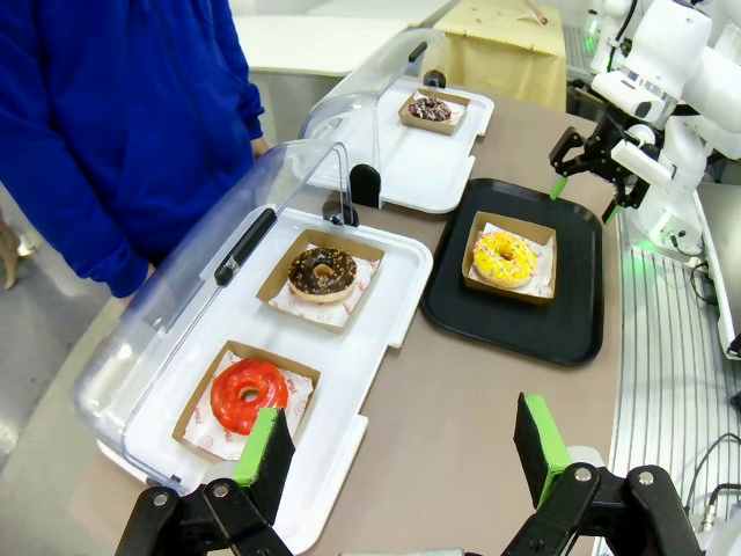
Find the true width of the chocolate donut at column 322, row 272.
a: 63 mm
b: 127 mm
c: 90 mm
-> c: 90 mm
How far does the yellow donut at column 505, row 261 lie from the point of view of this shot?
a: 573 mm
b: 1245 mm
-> a: 573 mm
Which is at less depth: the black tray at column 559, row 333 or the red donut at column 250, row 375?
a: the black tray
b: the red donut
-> b: the red donut
